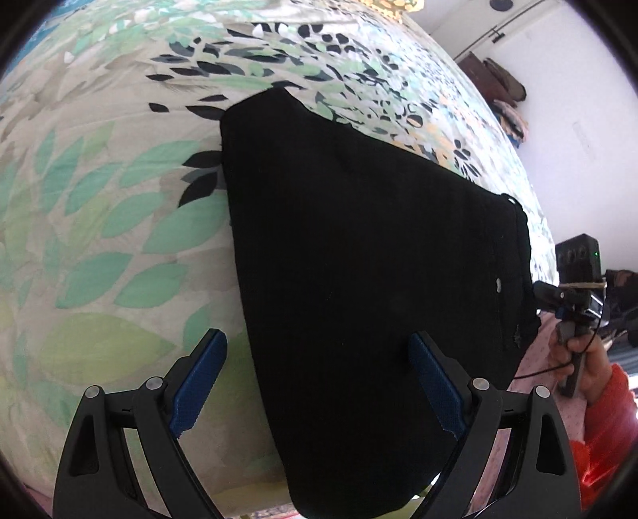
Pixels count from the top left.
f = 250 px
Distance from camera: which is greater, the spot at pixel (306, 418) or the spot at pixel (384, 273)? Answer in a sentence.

Of the spot at pixel (306, 418) and the spot at pixel (384, 273), the one with the larger depth is the spot at pixel (384, 273).

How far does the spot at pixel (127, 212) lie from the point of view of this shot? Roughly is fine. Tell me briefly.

The scene depth at the spot at pixel (127, 212) is 12cm.

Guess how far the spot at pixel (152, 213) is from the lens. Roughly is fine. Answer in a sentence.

The estimated depth of the spot at pixel (152, 213) from the camera is 12cm.

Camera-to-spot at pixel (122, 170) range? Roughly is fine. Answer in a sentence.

The camera sees the spot at pixel (122, 170) at a depth of 12cm.

